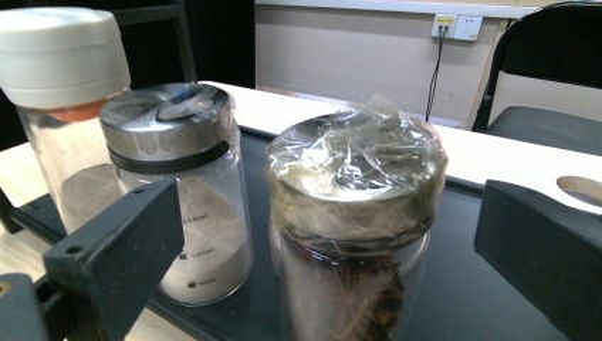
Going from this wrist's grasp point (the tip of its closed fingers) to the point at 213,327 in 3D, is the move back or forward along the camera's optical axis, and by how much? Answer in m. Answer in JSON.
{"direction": "forward", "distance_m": 0.083}

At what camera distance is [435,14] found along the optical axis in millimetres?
1291

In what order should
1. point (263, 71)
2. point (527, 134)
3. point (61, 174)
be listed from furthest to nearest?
point (263, 71) > point (527, 134) > point (61, 174)

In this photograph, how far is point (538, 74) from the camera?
2.526 ft

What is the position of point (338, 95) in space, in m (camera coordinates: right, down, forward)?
(0.210, -0.411, 1.676)

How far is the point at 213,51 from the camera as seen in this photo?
1.450m

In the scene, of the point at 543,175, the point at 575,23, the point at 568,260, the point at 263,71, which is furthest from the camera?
the point at 263,71

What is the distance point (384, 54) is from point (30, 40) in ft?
4.977

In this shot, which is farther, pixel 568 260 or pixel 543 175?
pixel 543 175

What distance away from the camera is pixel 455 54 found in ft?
4.346

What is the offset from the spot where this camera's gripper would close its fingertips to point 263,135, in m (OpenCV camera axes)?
(-0.058, -0.056, 0.307)

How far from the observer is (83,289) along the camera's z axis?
0.057 metres

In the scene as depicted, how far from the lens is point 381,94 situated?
1559 millimetres

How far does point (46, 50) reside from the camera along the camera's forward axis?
0.133 meters

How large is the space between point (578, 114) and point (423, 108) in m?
0.572

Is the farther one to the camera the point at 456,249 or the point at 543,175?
the point at 543,175

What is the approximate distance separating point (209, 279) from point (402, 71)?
1478mm

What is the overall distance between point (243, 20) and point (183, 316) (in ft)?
4.596

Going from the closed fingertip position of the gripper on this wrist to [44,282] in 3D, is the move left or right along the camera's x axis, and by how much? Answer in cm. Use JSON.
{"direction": "left", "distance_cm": 5.6}

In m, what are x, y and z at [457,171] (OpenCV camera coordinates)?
(0.191, -0.001, 0.373)

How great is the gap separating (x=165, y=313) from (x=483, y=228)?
0.198m

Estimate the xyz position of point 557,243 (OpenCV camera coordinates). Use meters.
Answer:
(0.059, 0.016, 0.070)

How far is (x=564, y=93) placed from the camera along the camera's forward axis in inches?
46.91

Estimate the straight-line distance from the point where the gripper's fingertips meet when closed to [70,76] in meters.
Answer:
0.128

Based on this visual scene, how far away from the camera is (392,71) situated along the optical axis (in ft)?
4.866

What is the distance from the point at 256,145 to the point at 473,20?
125.3cm

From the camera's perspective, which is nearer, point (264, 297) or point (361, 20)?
point (264, 297)
